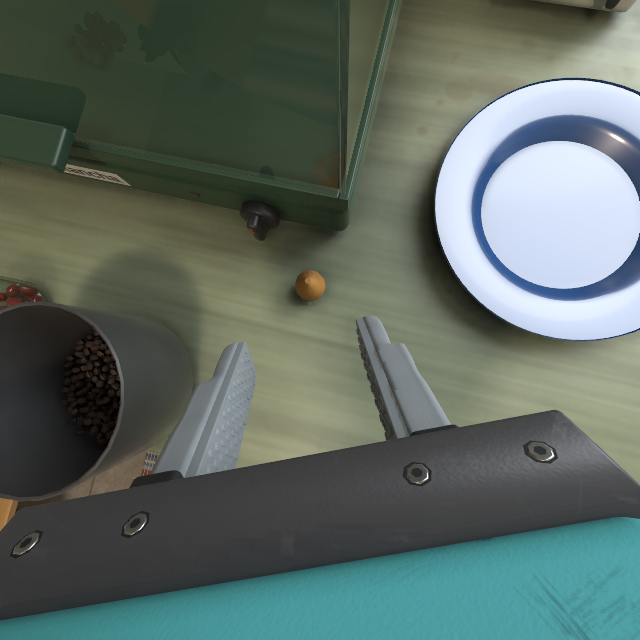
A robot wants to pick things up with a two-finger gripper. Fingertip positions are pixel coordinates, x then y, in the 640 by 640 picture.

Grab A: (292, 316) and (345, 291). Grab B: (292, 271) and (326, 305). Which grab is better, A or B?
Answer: B

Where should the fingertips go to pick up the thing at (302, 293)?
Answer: [[284, 300], [336, 273]]

